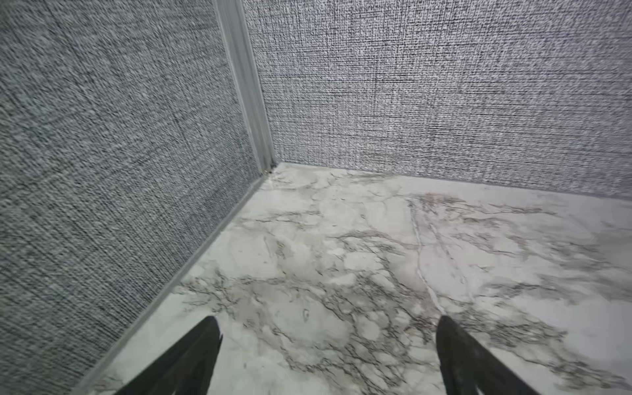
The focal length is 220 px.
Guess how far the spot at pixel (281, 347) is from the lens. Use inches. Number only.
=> 10.5
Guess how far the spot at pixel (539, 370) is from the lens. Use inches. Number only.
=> 9.1
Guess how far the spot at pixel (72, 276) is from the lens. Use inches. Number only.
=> 10.9
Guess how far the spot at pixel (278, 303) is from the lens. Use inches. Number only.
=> 12.1
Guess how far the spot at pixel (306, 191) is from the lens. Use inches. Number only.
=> 19.4
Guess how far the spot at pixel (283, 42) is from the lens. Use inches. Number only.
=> 18.4
